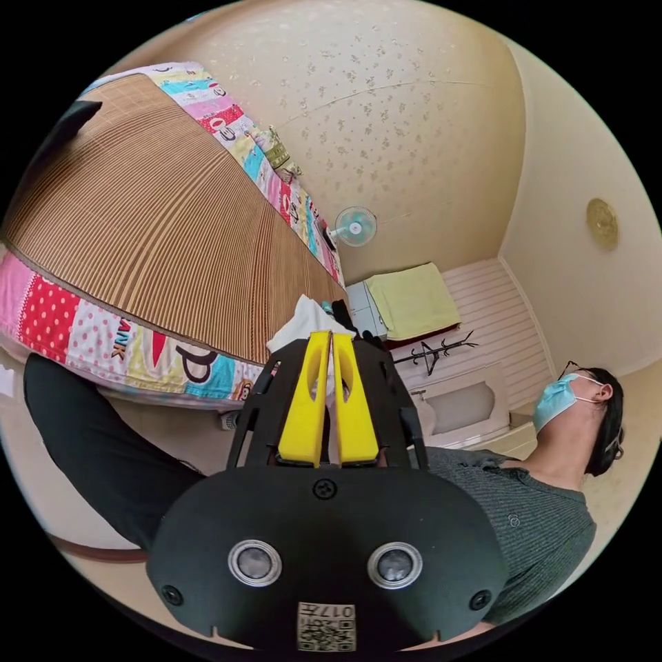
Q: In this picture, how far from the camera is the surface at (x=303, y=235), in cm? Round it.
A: 124 centimeters.
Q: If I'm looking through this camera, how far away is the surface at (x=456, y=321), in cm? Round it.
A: 234 centimeters.
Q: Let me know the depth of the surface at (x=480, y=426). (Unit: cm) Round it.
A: 216 centimeters.
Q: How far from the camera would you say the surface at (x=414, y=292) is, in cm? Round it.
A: 252 centimeters.
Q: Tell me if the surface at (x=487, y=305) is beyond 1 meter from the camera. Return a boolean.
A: True
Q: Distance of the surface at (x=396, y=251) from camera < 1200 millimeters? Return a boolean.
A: False
